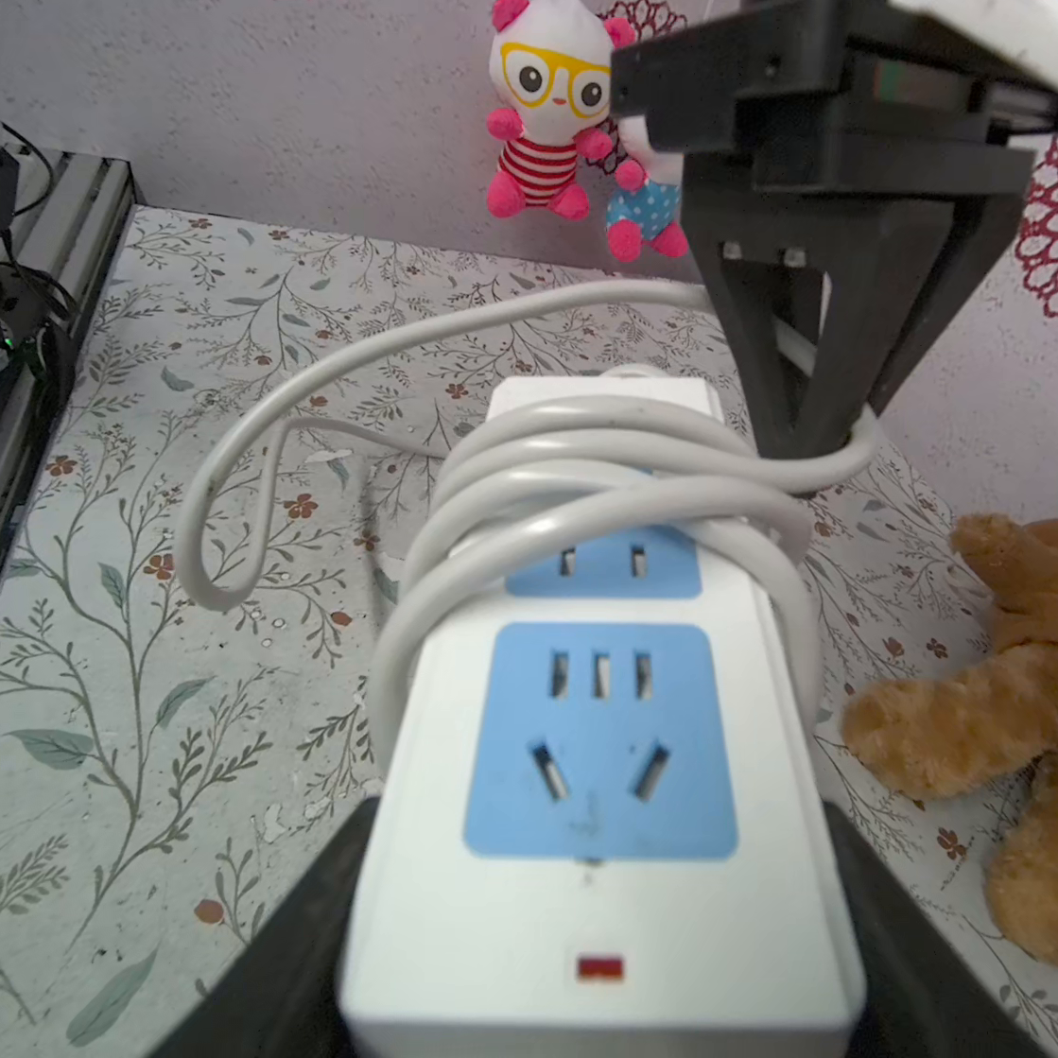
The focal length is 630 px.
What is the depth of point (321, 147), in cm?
66.1
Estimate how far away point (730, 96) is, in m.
0.137
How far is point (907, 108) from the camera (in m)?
0.127
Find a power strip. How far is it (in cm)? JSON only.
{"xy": [602, 898], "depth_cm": 6.9}
